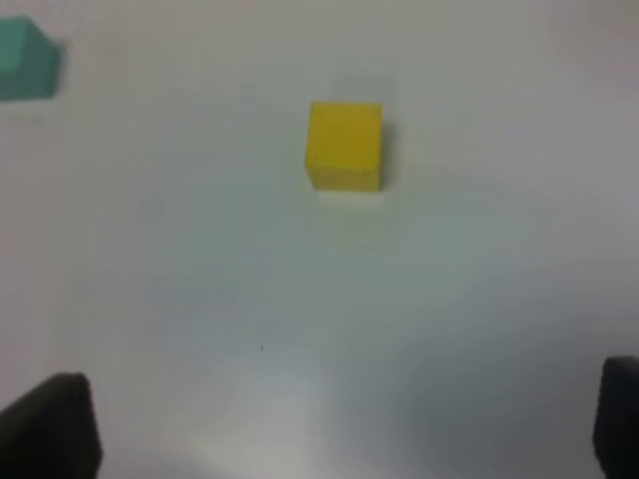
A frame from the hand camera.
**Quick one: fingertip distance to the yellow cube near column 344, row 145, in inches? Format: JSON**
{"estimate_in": 8.9}

